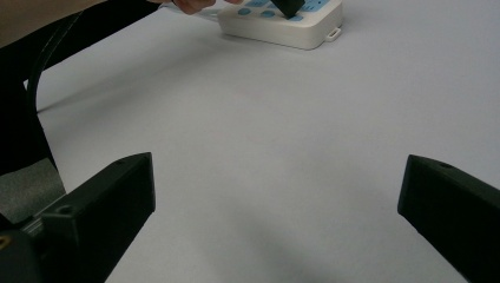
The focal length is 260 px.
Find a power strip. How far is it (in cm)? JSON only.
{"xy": [252, 20], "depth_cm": 32.0}
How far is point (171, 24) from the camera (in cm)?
48.4
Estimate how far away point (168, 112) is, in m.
0.285
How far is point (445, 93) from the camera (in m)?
0.197
